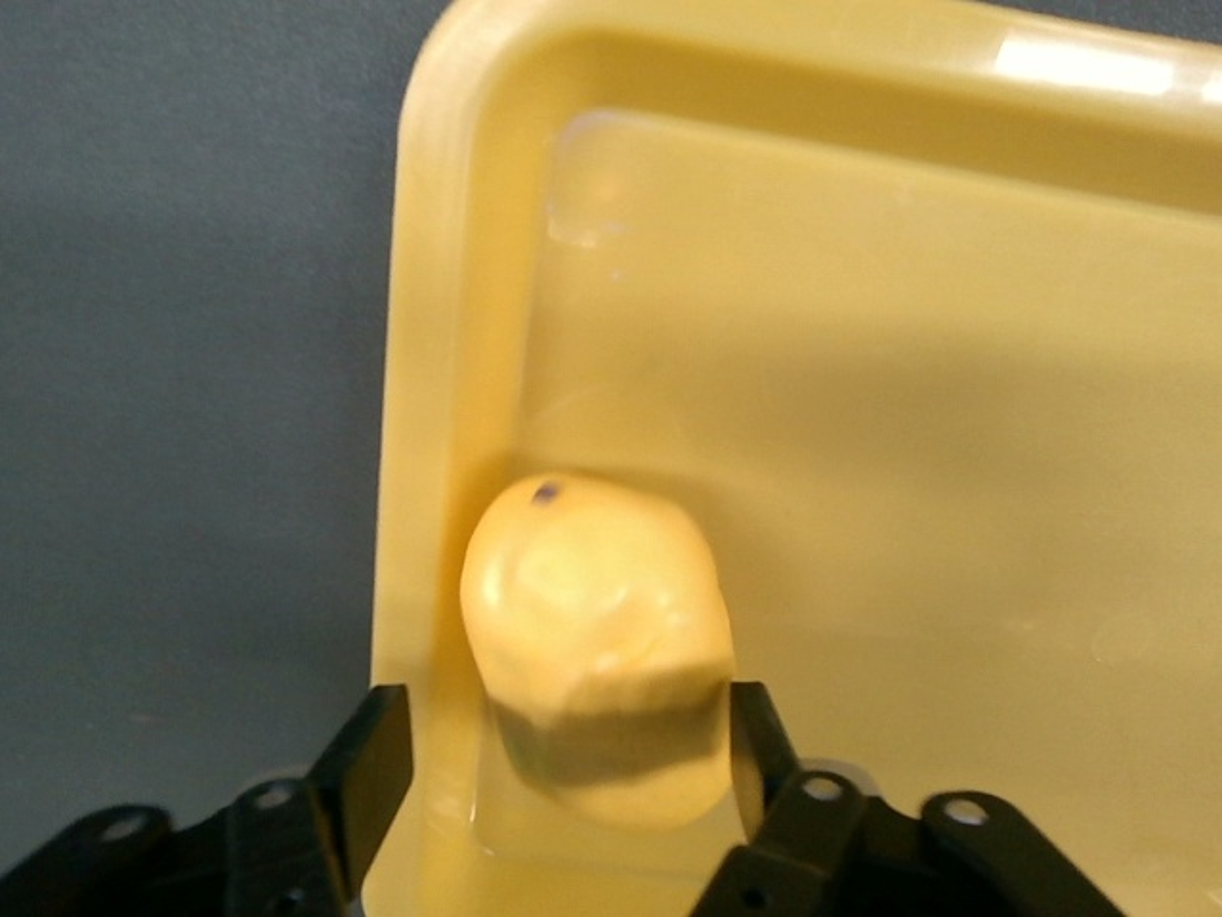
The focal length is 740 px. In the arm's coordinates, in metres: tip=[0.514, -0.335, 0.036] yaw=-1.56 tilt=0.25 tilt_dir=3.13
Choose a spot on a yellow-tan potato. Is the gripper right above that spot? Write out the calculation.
Yellow-tan potato: pixel (594, 639)
Spot straight below the gripper: (570, 746)
Gap right in the image ≈ 0.006 m
Gap up in the image ≈ 0.032 m
Image right, in the arm's axes = (cos(yaw), sin(yaw)) = (cos(-1.56), sin(-1.56)) = (0.011, -1.000)
Image up, in the arm's axes = (-sin(yaw), cos(yaw)) = (1.000, 0.011)
Move = gap right · image right + gap up · image up = 0.006 · (0.011, -1.000) + 0.032 · (1.000, 0.011) = (0.032, -0.006) m
Goal = tip + move = (0.514, -0.335) + (0.032, -0.006) = (0.546, -0.341) m
Distance to move = √(0.032² + (-0.006)²) = 0.033 m
Lined up (within 0.02 m)? 0.033 ≥ 0.02, so no
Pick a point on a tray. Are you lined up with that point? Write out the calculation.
Tray: pixel (915, 383)
Spot straight below the gripper: (570, 746)
Gap right in the image ≈ 0.083 m
Gap up in the image ≈ 0.071 m
Image right, in the arm's axes = (cos(yaw), sin(yaw)) = (cos(-1.56), sin(-1.56)) = (0.011, -1.000)
Image up, in the arm's axes = (-sin(yaw), cos(yaw)) = (1.000, 0.011)
Move = gap right · image right + gap up · image up = 0.083 · (0.011, -1.000) + 0.071 · (1.000, 0.011) = (0.072, -0.082) m
Goal = tip + move = (0.514, -0.335) + (0.072, -0.082) = (0.586, -0.417) m
Distance to move = √(0.072² + (-0.082)²) = 0.109 m
Lined up (within 0.02 m)? 0.109 ≥ 0.02, so no
